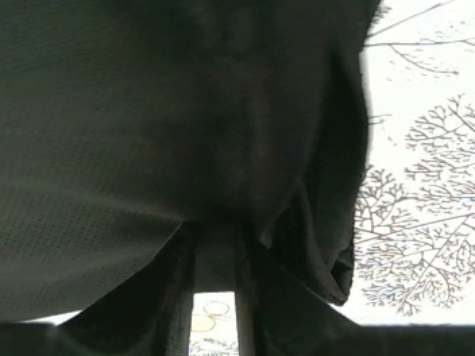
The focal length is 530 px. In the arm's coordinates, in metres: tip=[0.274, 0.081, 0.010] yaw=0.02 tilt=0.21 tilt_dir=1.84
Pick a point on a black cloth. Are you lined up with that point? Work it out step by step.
Black cloth: pixel (66, 45)
Spot straight below the gripper: (214, 233)
Error right in the image ≈ -0.031 m
Error up in the image ≈ 0.058 m
Image right, in the arm's axes = (cos(yaw), sin(yaw)) = (cos(0.02), sin(0.02)) = (1.000, 0.020)
Image up, in the arm's axes = (-sin(yaw), cos(yaw)) = (-0.020, 1.000)
Move = error right × image right + error up × image up = -0.031 × (1.000, 0.020) + 0.058 × (-0.020, 1.000) = (-0.032, 0.057) m
New position = tip + move = (0.274, 0.081) + (-0.032, 0.057) = (0.242, 0.138) m
Distance to move = √((-0.032)² + 0.057²) = 0.065 m
Lined up (within 0.02 m)? 0.065 ≥ 0.02, so no
